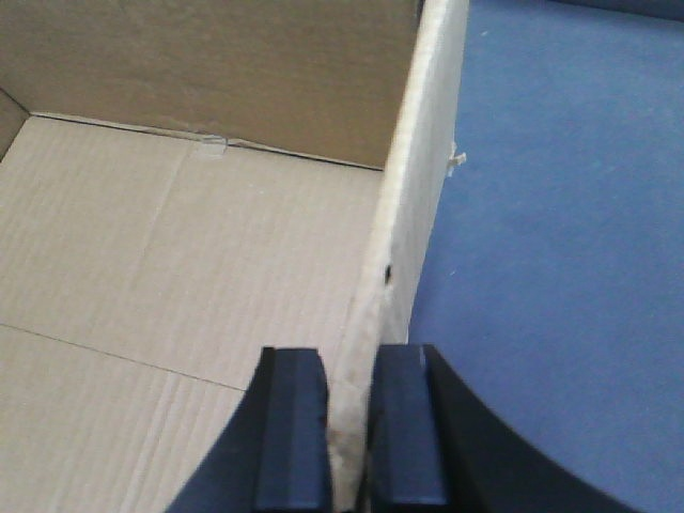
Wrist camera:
Of the spot at column 72, row 63 and the spot at column 517, row 133, the shallower in depth is the spot at column 72, row 63.
The spot at column 363, row 285 and the spot at column 517, row 133 sit about 60.4 centimetres from each other.
From the spot at column 242, row 412 to the spot at column 72, row 63 it is 29.9 centimetres.
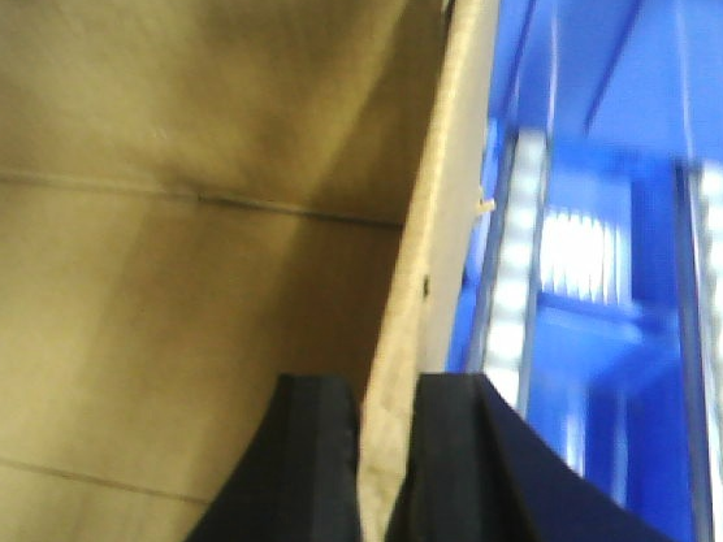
Of the spot at column 711, row 120 and the spot at column 289, row 247, the shallower in depth is the spot at column 289, row 247.
The spot at column 91, row 302 and the spot at column 105, row 128 sit about 8.8 centimetres from each other.
From the spot at column 289, row 247 to the spot at column 468, row 43 it is 21.1 centimetres.
